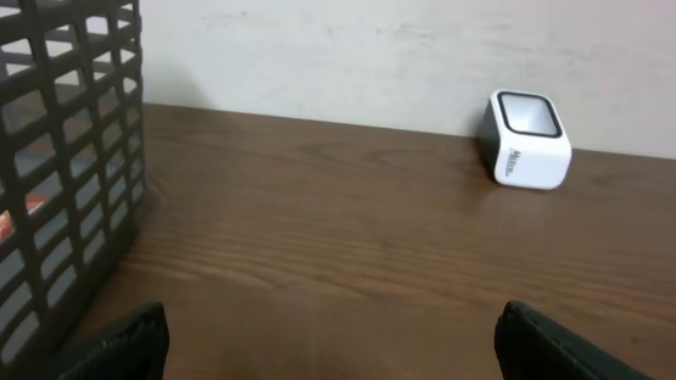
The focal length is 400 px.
> How far away does the spot at pixel (556, 95) sit from the point where this was shot? Report lengths in centimeters.
58.1 cm
> How far away does the spot at pixel (355, 117) sit from the point where this was shot? Report lengths in centimeters.
60.8 cm
> How far away does the spot at pixel (16, 194) sit from the point where this was shot? Report lengths in centimeters.
17.8 cm
> How far away does the spot at pixel (325, 151) sit from the point where this was shot? Report lengths in centimeters.
52.4 cm
> How far away does the spot at pixel (38, 278) sit from the point where this was shot? Report lengths in centimeters.
20.8 cm
> How far away does the spot at pixel (288, 43) sit from the point where this was shot? Report lengths in centimeters.
55.2 cm
> Say the depth of the spot at pixel (602, 61). Report lengths in centimeters.
55.2 cm
